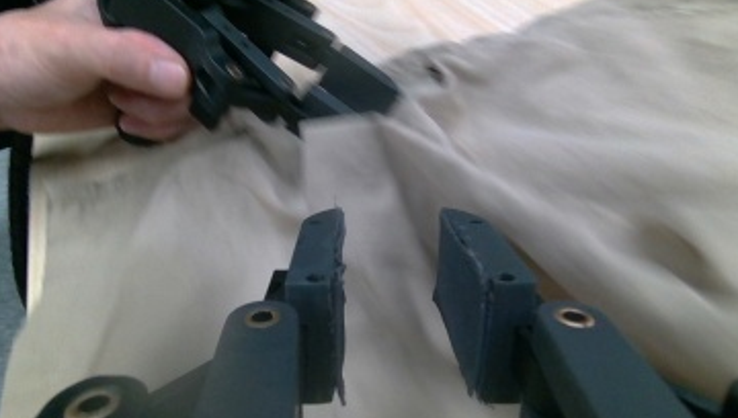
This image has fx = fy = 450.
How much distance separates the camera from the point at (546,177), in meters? Roughly 0.195 meters
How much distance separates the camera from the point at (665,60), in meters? Roughly 0.228 meters
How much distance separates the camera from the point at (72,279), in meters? Roughly 0.203 meters
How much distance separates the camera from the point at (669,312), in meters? Roughly 0.142 meters
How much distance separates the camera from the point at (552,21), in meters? Roughly 0.256 meters
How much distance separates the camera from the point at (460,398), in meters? Roughly 0.149 meters
